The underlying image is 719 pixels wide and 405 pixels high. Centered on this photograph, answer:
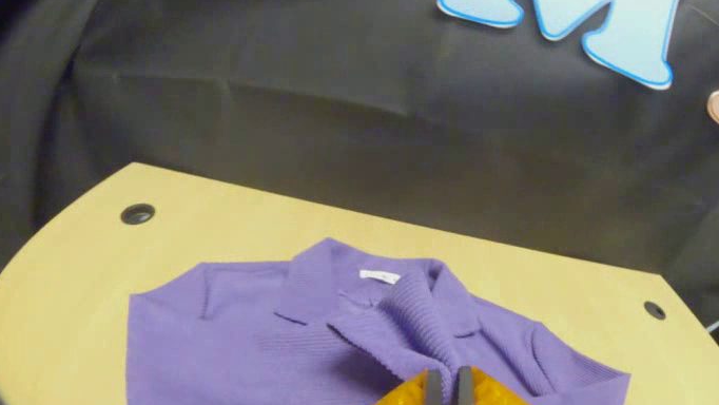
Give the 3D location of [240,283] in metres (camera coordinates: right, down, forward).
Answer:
(-0.130, 0.092, 0.336)

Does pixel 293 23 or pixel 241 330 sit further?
pixel 293 23

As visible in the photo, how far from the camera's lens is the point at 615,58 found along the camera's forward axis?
11.12 inches

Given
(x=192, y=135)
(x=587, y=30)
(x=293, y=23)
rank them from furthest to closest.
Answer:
1. (x=192, y=135)
2. (x=293, y=23)
3. (x=587, y=30)

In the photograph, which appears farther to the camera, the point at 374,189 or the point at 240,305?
the point at 374,189

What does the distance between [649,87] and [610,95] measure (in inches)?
2.30

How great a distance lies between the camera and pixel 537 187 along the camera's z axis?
16.56 inches

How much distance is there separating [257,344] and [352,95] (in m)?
0.361

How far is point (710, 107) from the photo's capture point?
0.244 metres

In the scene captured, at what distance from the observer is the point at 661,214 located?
0.358 meters

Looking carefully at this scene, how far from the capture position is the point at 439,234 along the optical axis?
0.510 meters

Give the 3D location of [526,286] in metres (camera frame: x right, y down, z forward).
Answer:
(0.244, 0.142, 0.440)

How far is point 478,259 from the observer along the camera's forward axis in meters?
0.475

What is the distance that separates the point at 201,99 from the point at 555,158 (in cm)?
58.3

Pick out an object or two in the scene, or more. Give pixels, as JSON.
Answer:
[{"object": "purple collared garment", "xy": [249, 369]}, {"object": "ribbed sleeve", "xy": [407, 331]}, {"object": "wooden table", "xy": [60, 305]}]

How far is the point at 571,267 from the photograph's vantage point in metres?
0.493

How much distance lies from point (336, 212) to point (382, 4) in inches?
13.26

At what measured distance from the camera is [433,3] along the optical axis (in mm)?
340
